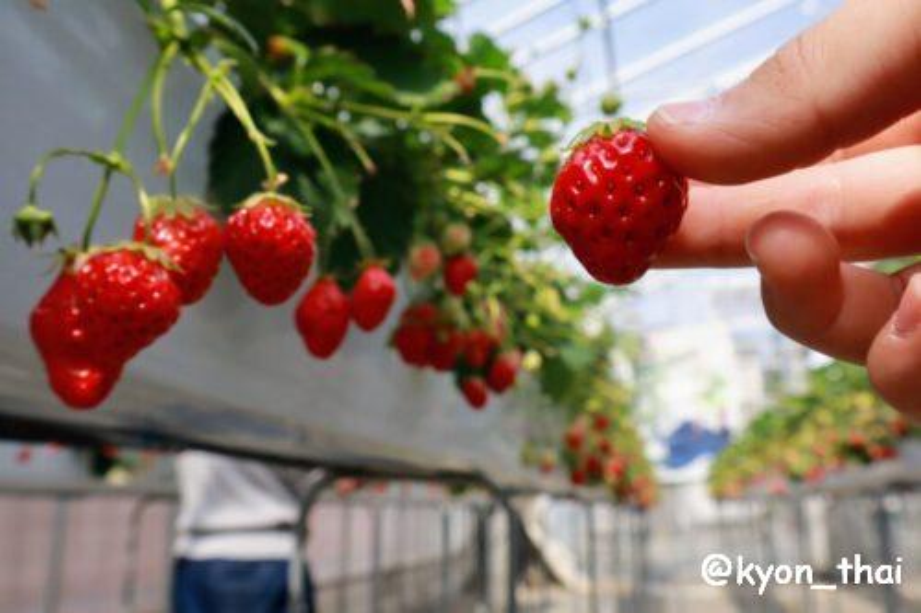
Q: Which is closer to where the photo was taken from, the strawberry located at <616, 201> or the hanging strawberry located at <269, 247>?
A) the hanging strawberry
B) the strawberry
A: B) the strawberry
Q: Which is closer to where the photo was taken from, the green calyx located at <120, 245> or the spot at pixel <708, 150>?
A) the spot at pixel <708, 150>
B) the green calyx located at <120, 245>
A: A) the spot at pixel <708, 150>
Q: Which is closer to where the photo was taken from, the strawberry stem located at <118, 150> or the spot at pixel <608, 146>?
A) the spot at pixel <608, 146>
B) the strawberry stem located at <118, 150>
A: A) the spot at pixel <608, 146>
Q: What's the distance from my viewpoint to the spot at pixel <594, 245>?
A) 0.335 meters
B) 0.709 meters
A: A) 0.335 meters
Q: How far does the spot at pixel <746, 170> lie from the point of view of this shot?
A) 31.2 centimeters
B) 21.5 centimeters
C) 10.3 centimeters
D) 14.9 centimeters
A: A) 31.2 centimeters
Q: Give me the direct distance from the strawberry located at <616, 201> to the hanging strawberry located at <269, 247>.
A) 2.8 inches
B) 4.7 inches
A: B) 4.7 inches
